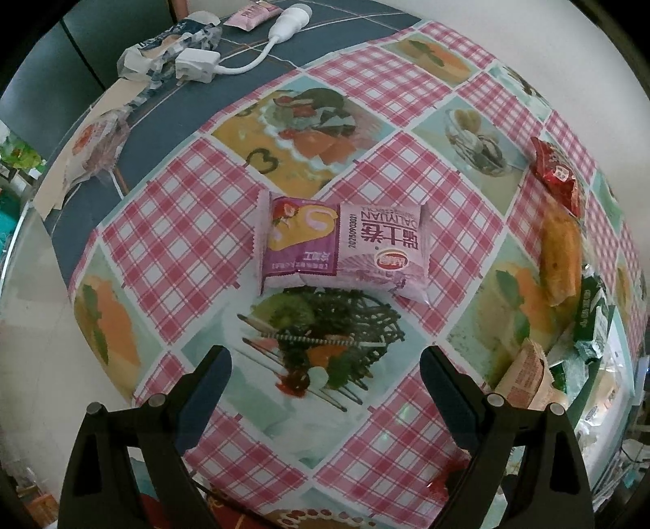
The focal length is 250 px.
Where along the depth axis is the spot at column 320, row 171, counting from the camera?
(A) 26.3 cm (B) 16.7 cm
B
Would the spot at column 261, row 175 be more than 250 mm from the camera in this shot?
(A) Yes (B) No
B
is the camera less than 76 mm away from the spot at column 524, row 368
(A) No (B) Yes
A
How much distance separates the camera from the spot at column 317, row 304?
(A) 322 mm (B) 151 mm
B
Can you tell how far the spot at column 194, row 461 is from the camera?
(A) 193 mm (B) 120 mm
B
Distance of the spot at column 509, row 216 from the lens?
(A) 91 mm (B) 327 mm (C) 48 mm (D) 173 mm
D
